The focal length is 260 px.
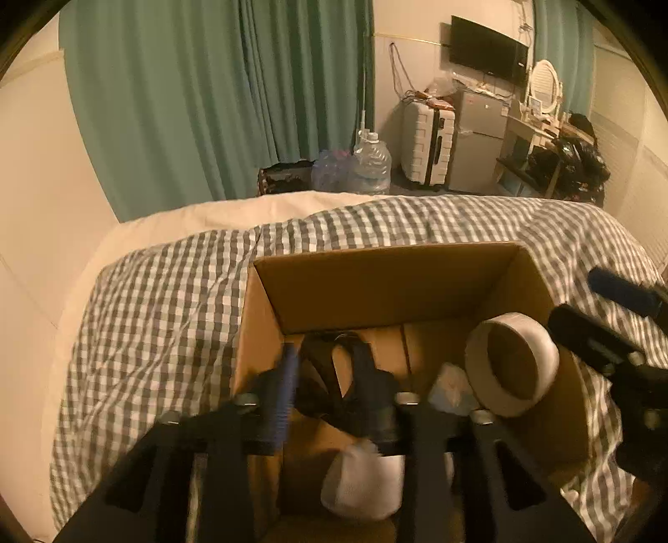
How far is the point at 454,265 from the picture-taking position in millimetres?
187

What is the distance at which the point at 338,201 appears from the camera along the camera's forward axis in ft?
1.64

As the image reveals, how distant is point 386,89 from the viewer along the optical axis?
4.915 ft

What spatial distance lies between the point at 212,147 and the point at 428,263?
1347mm

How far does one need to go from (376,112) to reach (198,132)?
1.38 metres

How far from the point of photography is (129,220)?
23.48 inches

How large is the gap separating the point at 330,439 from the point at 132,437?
0.654 ft

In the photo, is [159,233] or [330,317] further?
[159,233]

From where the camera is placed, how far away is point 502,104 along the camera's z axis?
1.13 m

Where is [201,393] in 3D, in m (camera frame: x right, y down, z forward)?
(-0.115, 0.101, 0.208)

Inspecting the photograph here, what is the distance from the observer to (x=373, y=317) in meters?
0.24

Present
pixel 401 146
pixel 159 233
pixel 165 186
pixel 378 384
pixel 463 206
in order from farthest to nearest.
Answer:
pixel 401 146
pixel 165 186
pixel 159 233
pixel 463 206
pixel 378 384

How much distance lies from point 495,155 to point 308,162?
153.2 centimetres

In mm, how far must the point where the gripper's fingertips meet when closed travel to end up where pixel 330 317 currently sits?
105

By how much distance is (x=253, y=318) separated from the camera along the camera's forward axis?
0.530 feet

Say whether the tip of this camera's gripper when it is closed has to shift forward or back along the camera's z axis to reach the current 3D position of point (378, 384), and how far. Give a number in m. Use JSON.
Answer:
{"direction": "back", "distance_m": 0.044}

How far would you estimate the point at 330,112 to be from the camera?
1.70 meters

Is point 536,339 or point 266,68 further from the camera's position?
point 266,68

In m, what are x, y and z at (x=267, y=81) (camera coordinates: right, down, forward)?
(-0.427, -1.567, 1.474)

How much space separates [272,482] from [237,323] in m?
0.17

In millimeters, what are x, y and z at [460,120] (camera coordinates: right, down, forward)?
(914, -1111, 1276)

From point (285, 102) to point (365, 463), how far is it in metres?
2.19

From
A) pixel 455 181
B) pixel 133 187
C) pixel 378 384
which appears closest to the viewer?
pixel 378 384

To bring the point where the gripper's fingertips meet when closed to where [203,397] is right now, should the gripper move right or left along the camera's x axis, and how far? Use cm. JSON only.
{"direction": "left", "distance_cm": 11.2}

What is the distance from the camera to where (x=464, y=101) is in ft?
3.85

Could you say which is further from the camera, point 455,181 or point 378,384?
point 455,181

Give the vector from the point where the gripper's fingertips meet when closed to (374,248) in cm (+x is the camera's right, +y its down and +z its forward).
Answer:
(3.5, -6.1, 4.3)
